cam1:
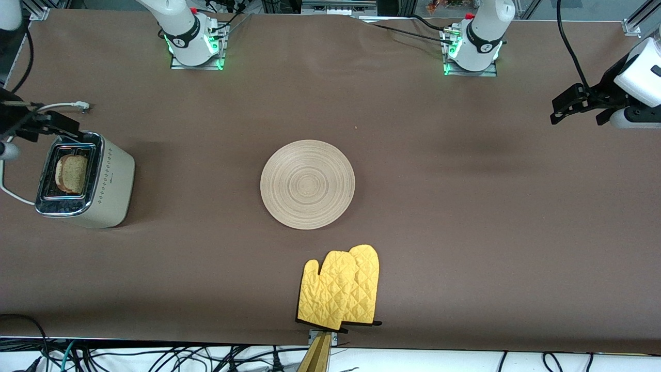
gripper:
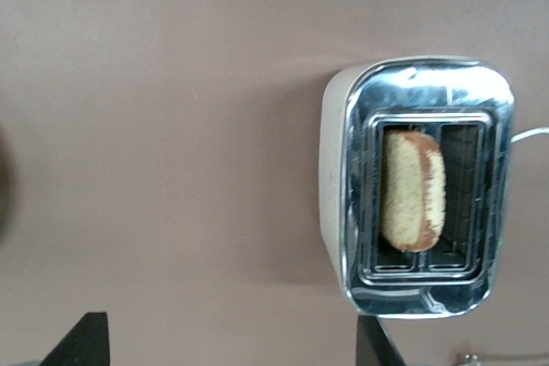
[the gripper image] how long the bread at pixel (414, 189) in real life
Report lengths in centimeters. 10.5 cm
